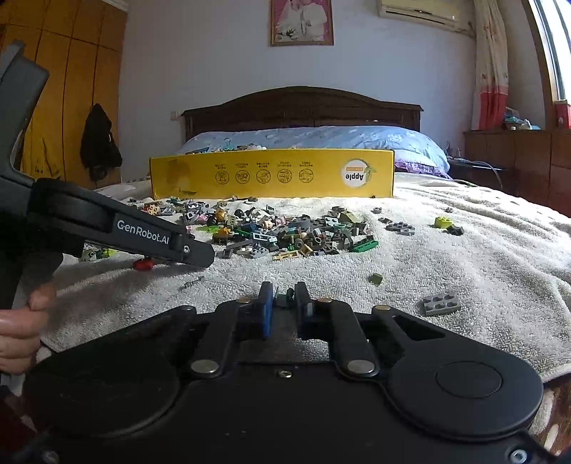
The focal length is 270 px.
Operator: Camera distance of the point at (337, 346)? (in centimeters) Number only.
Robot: 6.4
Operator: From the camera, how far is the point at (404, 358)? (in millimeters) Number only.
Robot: 56
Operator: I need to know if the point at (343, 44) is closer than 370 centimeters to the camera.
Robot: Yep.
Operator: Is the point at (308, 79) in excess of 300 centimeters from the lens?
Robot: Nope.
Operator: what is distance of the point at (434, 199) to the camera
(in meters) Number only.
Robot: 0.456
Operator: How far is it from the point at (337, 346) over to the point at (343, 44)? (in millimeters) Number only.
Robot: 2549
